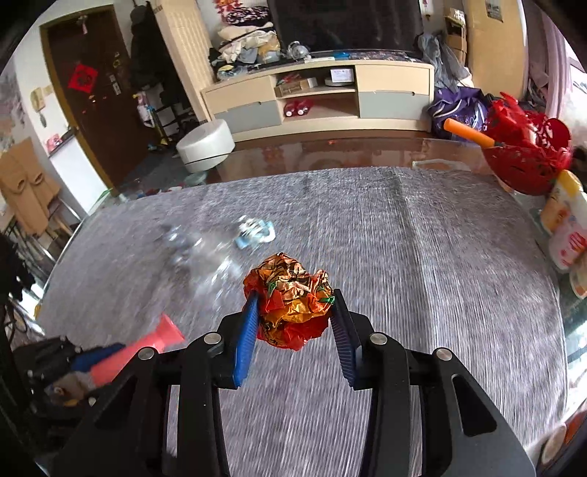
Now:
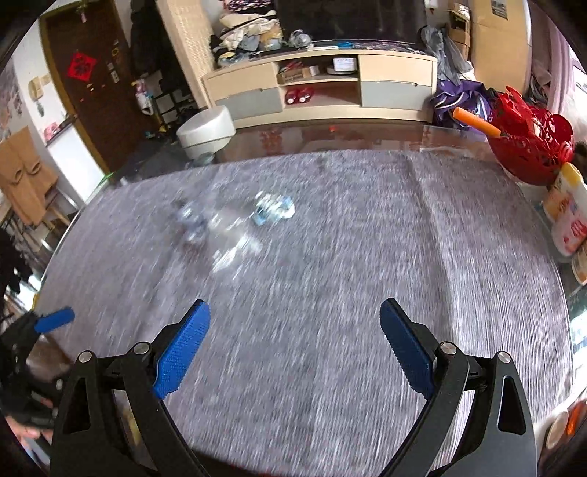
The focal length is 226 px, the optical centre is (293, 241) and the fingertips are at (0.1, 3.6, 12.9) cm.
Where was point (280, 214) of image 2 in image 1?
[260, 239]
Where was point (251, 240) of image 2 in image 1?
[232, 264]
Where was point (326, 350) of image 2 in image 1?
[298, 374]
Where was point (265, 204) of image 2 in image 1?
[247, 228]
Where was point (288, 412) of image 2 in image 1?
[261, 429]
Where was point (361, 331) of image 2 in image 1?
[333, 357]
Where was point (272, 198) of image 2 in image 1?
[255, 222]
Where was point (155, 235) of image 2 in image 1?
[147, 255]
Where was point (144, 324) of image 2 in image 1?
[134, 342]
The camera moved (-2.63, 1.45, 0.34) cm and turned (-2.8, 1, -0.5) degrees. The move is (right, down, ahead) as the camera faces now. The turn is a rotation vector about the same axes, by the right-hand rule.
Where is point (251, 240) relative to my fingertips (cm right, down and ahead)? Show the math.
In image 1: (232, 264)
Lens distortion: small
Corrected for the turn = (232, 264) rotated by (2.8, -1, 0.5) degrees = (228, 252)
Shift in x = 228 − 251 = -23 px
Pixels from centre = 228 − 293 = -65 px
Depth = (focal length × move right − pixels from centre × move ahead) ÷ shift = (226 × (-2.63) − (-65) × 0.34) ÷ (-23) = (-594.38 − (-22.1)) ÷ (-23) = -572.28 ÷ (-23) = 24.9 cm
Right of the camera = (x − centre x) × depth ÷ focal length = (251 − 293) × 24.9 ÷ 226 = -4.6 cm
Down from the camera = (y − centre y) × depth ÷ focal length = (240 − 241) × 24.9 ÷ 226 = -0.1 cm
Offset = (right, down, depth) − fingertips = (-4.6, -0.1, 24.9) − (0.1, 3.6, 12.9) = (-4.7, -3.7, 12.0) cm
Between the fingers? no
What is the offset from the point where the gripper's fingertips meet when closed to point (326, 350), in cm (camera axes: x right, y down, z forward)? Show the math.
In image 1: (298, 374)
Lens distortion: too large to triangulate
Depth ≈ 16.6 cm
Right of the camera ≈ 2.7 cm
Down from the camera ≈ 8.8 cm
Offset = (right, down, depth) − fingertips = (2.7, 8.8, 16.6) − (0.1, 3.6, 12.9) = (2.6, 5.2, 3.7) cm
Between the fingers? no
